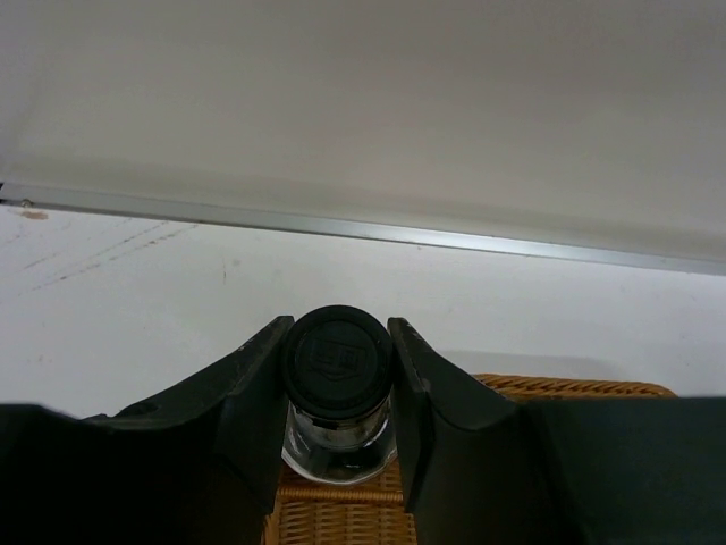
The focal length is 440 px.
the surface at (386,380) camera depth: 116 millimeters
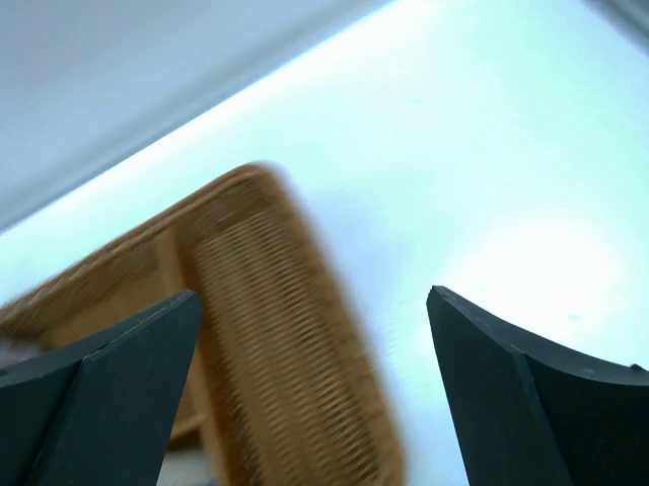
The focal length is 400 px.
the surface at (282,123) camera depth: 447 millimeters
